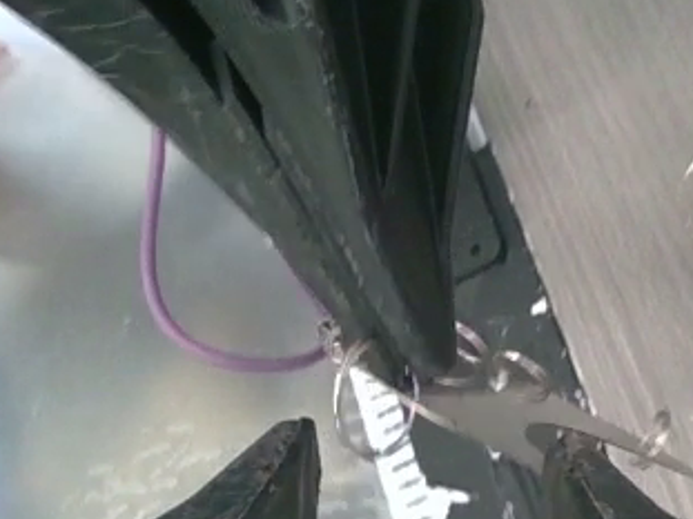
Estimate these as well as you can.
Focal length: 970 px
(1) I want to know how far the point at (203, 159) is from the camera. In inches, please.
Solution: 6.7 inches.
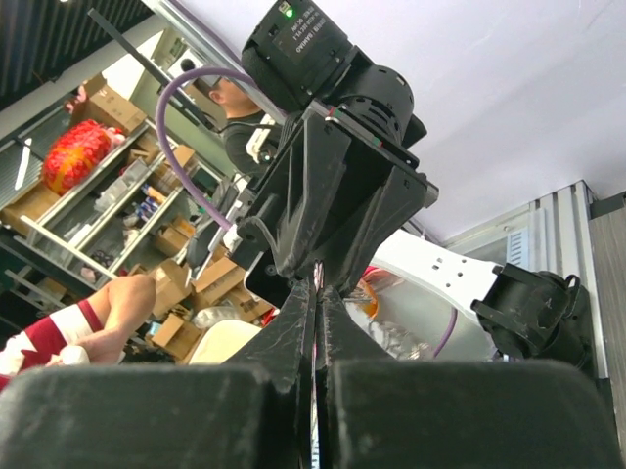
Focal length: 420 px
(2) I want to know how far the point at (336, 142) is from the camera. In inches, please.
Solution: 7.3 inches.
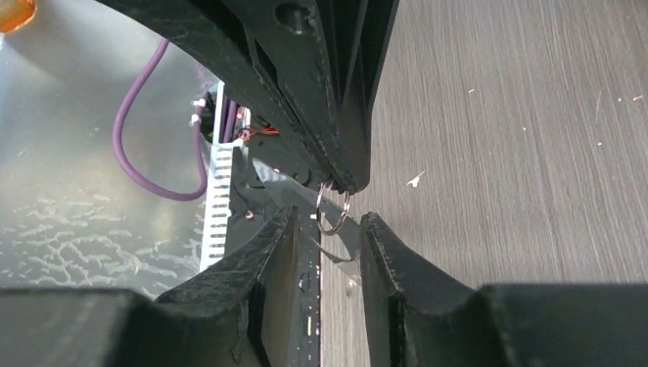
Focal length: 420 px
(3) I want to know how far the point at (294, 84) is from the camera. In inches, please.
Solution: 4.5 inches.
